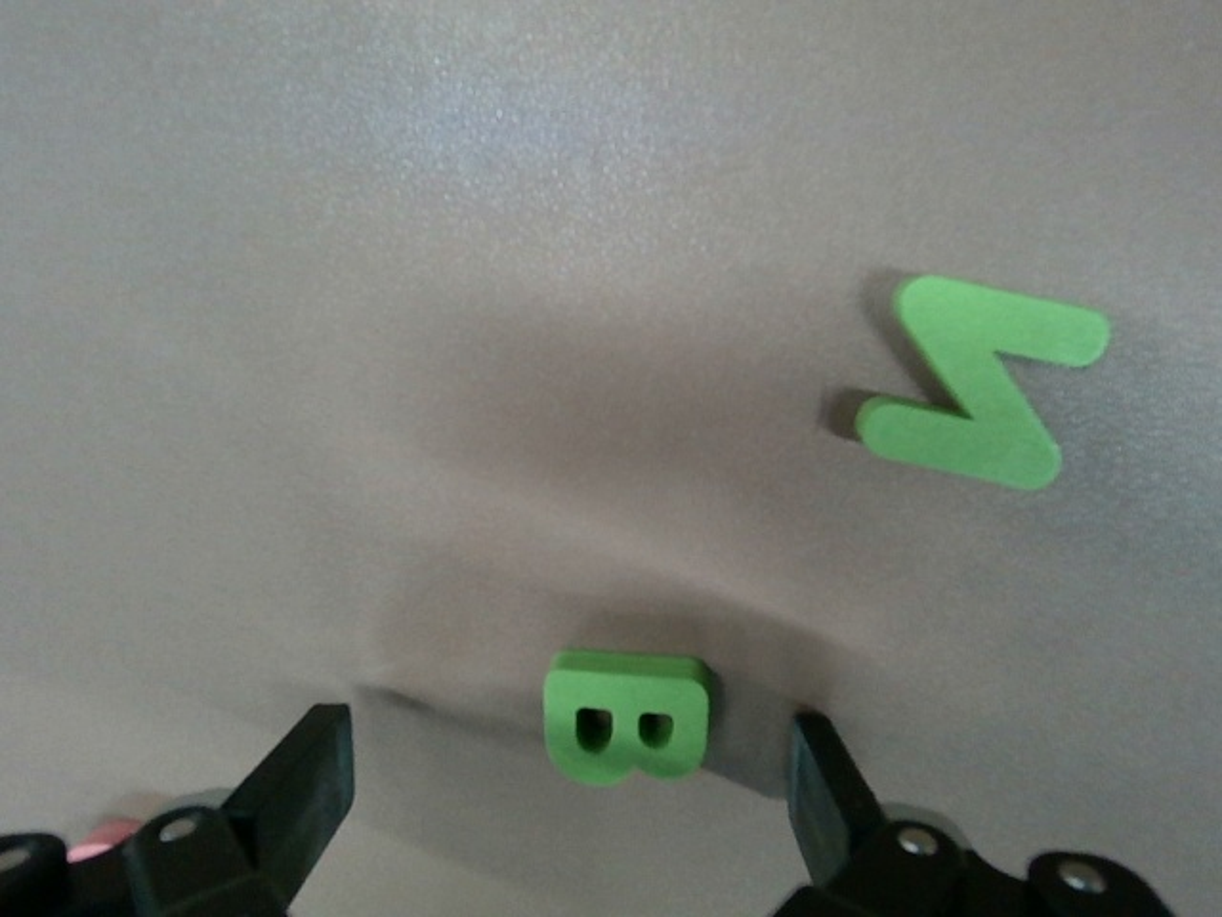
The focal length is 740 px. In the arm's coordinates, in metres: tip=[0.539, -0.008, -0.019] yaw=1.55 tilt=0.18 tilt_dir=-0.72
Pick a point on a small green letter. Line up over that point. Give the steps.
Small green letter: pixel (621, 711)
Going straight down, the gripper lands at: (570, 746)
Error right in the picture: about 0.014 m
Error up in the picture: about 0.020 m
Picture right, in the arm's axes = (cos(yaw), sin(yaw)) = (cos(1.55), sin(1.55)) = (0.021, 1.000)
Picture up, in the arm's axes = (-sin(yaw), cos(yaw)) = (-1.000, 0.021)
Move = error right * picture right + error up * picture up = 0.014 * (0.021, 1.000) + 0.020 * (-1.000, 0.021) = (-0.020, 0.014) m
Goal = tip + move = (0.539, -0.008) + (-0.020, 0.014) = (0.519, 0.006) m
Length of the move = sqrt((-0.020)^2 + 0.014^2) = 0.024 m
Already lined up (within 0.02 m)? 0.024 >= 0.02, so no
